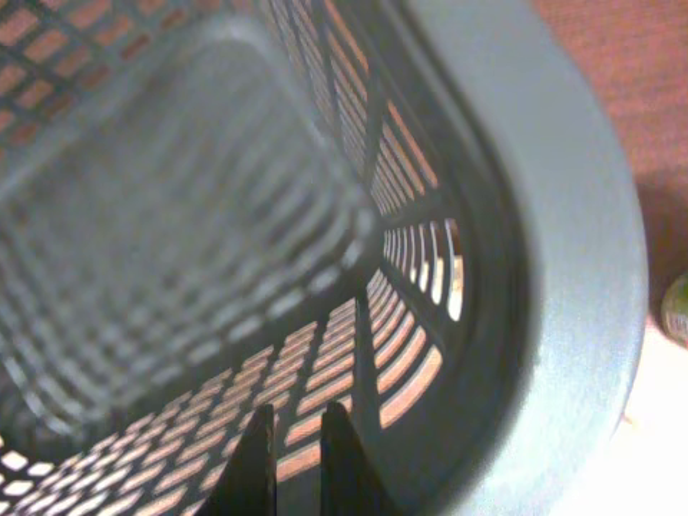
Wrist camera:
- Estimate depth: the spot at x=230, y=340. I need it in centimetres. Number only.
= 35.1
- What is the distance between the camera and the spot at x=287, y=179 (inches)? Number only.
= 13.4
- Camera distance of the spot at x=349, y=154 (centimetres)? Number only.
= 31.1
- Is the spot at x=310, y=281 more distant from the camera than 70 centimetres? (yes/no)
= no
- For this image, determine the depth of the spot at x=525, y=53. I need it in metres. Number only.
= 0.079
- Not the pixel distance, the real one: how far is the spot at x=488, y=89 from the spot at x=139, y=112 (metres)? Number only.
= 0.333
